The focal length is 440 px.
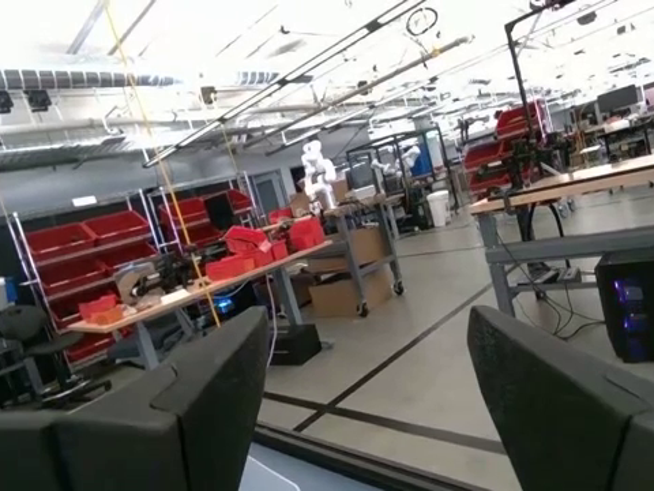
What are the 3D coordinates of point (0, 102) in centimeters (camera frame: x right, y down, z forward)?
(-270.5, -117.9, 359.9)

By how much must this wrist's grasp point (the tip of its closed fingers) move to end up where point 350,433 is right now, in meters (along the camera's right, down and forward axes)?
(0.098, 0.840, 1.892)

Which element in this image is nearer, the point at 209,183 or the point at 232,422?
the point at 232,422

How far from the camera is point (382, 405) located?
7.116ft

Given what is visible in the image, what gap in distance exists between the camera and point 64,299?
3.501 metres

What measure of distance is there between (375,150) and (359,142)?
0.221m

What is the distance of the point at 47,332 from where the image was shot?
3.424m

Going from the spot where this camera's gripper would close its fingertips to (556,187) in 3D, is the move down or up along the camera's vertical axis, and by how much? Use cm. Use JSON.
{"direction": "up", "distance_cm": 28.5}

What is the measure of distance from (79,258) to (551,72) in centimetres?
458.8

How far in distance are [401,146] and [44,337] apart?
3812 mm

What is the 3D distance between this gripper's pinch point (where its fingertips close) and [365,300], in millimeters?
3443

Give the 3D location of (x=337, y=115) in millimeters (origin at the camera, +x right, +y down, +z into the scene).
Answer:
(109, -1401, 4739)

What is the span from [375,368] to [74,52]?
3485 millimetres

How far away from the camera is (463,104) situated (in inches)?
185.03

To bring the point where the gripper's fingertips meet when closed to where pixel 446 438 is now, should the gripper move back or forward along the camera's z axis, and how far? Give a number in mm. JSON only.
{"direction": "forward", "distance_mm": 1672}

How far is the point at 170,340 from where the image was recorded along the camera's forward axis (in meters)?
3.059

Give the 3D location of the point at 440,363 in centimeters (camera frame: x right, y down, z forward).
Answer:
(63.4, 65.9, 244.5)

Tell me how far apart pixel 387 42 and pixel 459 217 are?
2.173 meters

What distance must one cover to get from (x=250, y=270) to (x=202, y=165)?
2.430 metres

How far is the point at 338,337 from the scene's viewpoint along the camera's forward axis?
3.243m

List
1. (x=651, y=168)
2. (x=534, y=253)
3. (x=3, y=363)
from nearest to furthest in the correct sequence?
(x=651, y=168)
(x=534, y=253)
(x=3, y=363)

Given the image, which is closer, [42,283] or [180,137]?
[42,283]

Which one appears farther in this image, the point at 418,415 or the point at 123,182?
the point at 123,182

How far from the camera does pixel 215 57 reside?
14.599 ft

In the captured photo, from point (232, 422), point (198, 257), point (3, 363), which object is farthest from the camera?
point (3, 363)

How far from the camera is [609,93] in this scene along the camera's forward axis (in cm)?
414.0

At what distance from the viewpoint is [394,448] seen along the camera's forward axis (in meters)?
1.808
